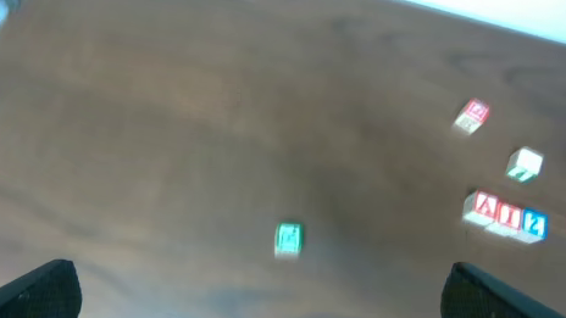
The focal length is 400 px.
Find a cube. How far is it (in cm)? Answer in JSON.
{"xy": [525, 165], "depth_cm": 52.6}
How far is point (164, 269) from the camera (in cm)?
48.2
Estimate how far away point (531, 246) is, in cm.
50.8
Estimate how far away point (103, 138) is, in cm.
55.9
